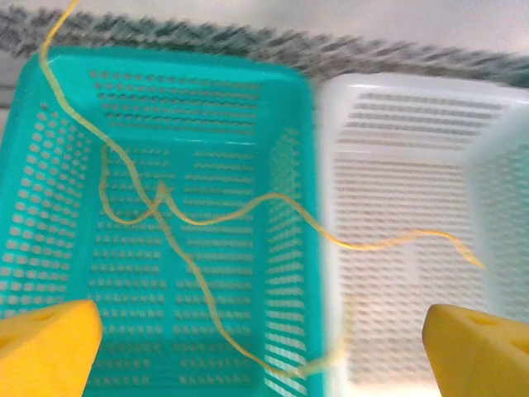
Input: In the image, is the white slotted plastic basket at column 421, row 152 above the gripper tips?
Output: Yes.
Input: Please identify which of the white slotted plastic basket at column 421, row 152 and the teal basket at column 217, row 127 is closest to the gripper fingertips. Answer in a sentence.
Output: The closer one is the teal basket.
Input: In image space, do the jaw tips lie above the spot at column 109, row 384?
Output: Yes.
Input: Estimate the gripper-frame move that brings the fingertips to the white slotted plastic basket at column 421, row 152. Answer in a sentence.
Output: Shift 20.5 cm to the right, 5.4 cm down and 33.2 cm forward.
